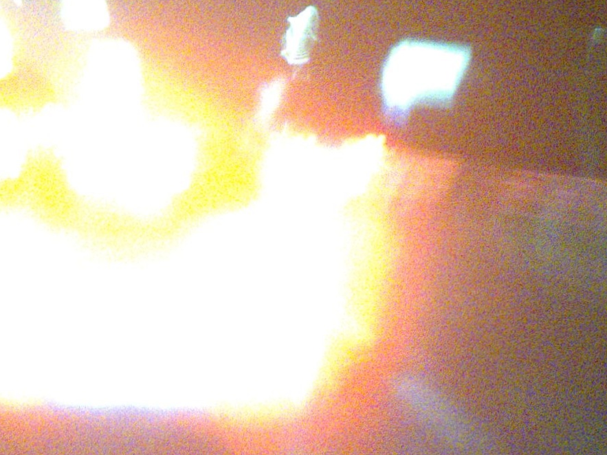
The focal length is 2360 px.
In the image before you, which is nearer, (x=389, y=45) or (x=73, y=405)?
(x=73, y=405)

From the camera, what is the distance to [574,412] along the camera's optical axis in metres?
13.0

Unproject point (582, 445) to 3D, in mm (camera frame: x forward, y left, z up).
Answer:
(11731, -1372, -1068)

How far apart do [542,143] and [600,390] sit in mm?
40742

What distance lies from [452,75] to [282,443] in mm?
45421

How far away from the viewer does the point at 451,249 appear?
181 feet

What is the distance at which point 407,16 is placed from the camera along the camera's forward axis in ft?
179

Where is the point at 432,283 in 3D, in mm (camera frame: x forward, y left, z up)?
(54817, -2975, -1289)

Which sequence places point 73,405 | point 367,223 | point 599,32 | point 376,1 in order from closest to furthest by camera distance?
point 73,405
point 599,32
point 367,223
point 376,1

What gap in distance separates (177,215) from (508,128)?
149ft

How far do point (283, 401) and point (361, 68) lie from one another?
4512cm

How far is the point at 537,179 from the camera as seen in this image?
44.5 meters

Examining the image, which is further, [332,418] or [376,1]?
[376,1]

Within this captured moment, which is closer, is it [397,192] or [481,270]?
[397,192]

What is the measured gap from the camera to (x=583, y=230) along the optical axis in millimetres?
35286

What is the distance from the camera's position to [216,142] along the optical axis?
34.1ft

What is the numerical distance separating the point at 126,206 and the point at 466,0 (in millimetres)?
45431

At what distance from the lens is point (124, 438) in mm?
9752

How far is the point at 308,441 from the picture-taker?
32.3 feet

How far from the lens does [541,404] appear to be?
13.3m

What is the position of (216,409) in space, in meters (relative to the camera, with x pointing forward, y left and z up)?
(9.73, 0.36, -0.74)

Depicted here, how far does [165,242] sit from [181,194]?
26cm

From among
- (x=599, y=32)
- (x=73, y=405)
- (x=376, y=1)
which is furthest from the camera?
(x=376, y=1)
